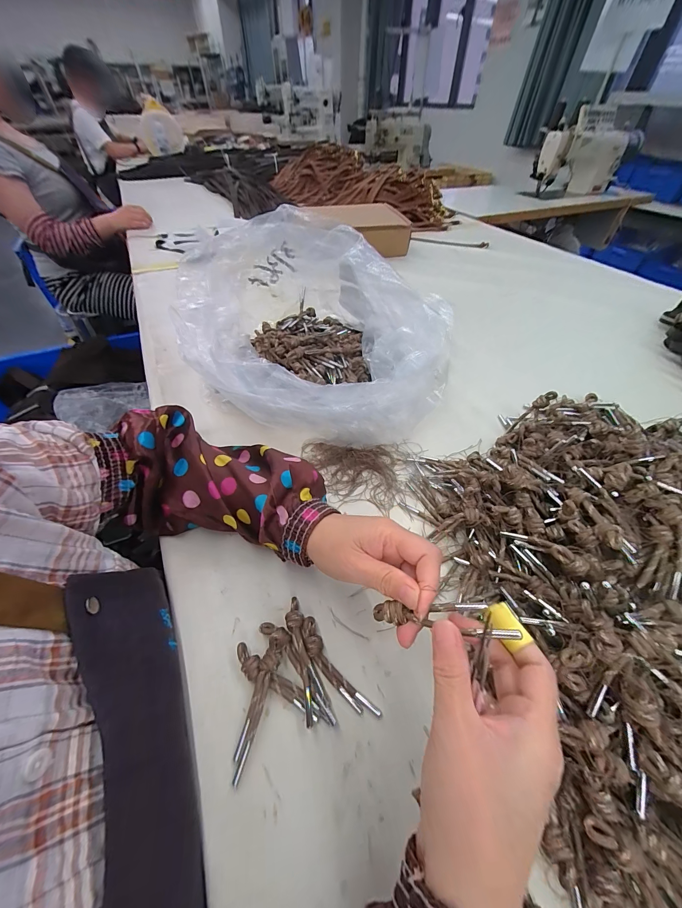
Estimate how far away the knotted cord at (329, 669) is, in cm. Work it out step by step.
Endpoints: (304, 618), (378, 719)
Physical size ~ 10.5 cm
Size in pixels = sqrt((378 - 304)**2 + (719 - 618)**2) = 125 px
Focal length ~ 310 px
Distance = focal length * physical size / size in pixels = 310 * 10.5 / 125 = 26.0 cm
